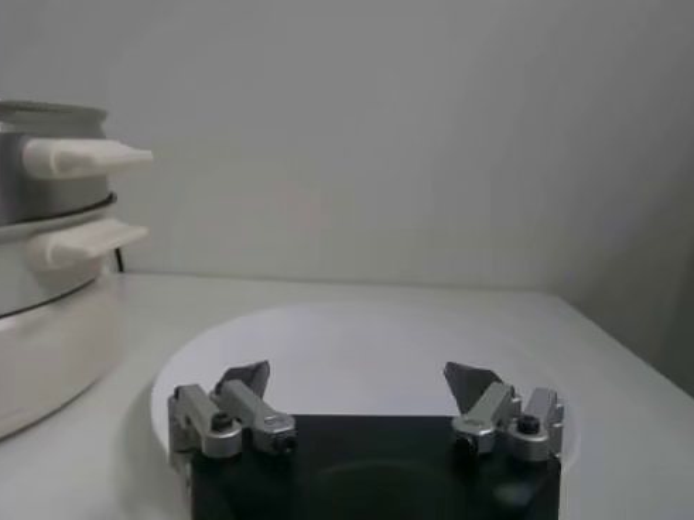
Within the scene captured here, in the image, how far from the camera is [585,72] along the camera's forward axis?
1.934 ft

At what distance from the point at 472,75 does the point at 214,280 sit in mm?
444

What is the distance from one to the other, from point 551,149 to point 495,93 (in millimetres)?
106

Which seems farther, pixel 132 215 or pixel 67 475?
pixel 132 215

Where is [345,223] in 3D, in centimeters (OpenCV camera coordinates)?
(-0.2, -5.0, 64.9)

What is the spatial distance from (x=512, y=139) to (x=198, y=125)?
417 millimetres

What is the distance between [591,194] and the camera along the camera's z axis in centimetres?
63.5

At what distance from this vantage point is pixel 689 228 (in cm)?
64.8

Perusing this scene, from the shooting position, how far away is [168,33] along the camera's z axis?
583 millimetres

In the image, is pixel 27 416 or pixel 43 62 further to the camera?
pixel 43 62

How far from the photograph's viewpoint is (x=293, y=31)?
0.580 meters

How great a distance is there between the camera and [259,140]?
0.618 meters

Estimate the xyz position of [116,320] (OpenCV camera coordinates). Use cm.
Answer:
(-20.6, 5.4, 40.8)

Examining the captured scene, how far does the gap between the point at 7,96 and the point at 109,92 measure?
0.461 feet

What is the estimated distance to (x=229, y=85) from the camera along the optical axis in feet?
1.967

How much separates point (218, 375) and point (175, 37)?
448mm

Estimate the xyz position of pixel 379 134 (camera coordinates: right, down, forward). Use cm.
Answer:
(4.3, -16.5, 61.5)

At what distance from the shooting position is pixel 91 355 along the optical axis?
0.362 meters

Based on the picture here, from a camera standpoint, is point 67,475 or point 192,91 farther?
point 192,91

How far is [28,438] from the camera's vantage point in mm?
312
